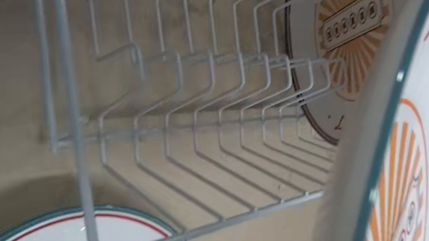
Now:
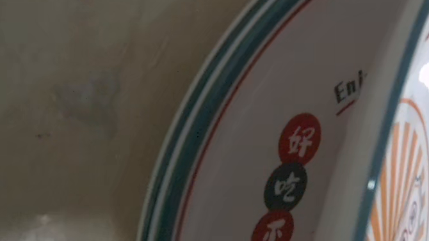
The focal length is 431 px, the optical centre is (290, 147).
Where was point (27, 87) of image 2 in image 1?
out of view
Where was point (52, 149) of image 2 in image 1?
out of view
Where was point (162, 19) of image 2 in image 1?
out of view
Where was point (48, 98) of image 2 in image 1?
out of view
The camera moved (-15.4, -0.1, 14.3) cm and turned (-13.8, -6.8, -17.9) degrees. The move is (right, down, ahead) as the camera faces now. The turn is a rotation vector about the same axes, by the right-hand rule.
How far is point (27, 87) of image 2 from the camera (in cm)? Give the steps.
In image 1: out of view, so can't triangulate
Depth by eye: about 10.4 cm
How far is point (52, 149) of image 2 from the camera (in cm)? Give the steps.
In image 1: out of view, so can't triangulate
Depth by eye: about 11.1 cm
